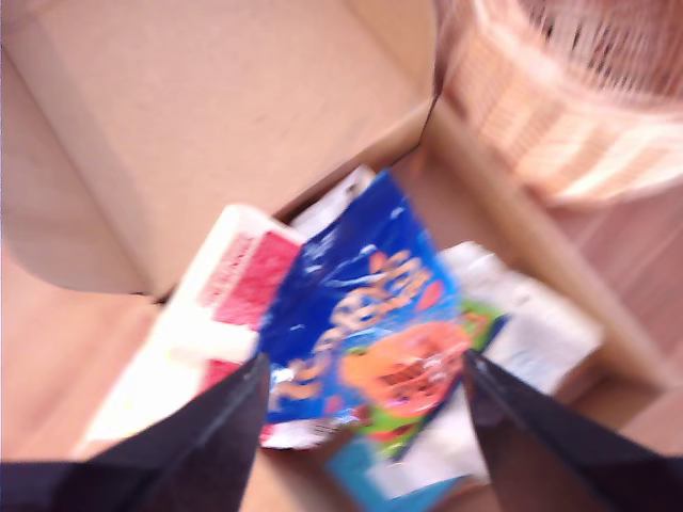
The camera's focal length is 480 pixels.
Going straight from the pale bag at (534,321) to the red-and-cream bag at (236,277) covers 18 cm.
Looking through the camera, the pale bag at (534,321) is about 29 cm away.
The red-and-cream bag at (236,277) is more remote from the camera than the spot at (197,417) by 12 cm.
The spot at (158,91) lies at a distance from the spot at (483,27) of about 19 cm.
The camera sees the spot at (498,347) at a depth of 29 cm.
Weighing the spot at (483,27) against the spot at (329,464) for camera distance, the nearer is the spot at (483,27).
